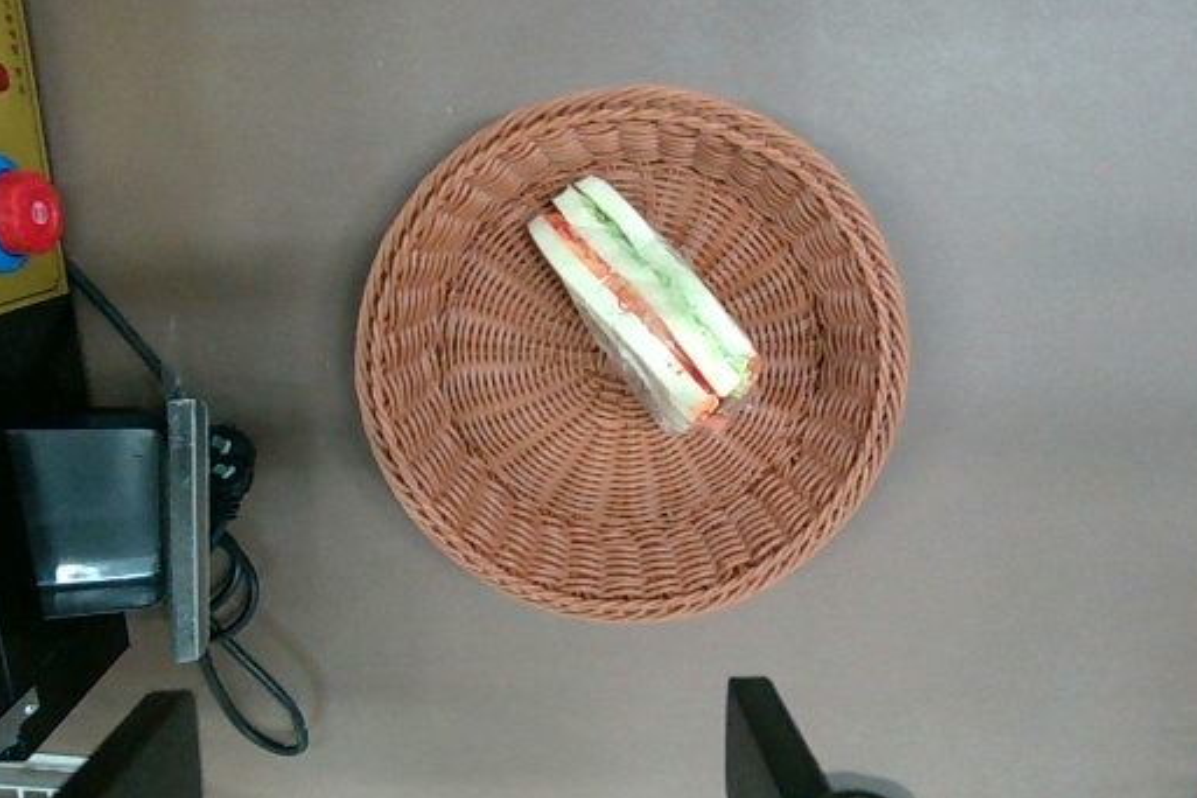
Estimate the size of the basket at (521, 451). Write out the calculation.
Actual size ~ 28.8 cm
Edges: (358, 353), (906, 353)
Apparent size = 906 - 358 = 548 px
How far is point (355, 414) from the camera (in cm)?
54.2
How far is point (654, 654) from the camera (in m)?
0.587
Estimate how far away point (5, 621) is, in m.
0.447
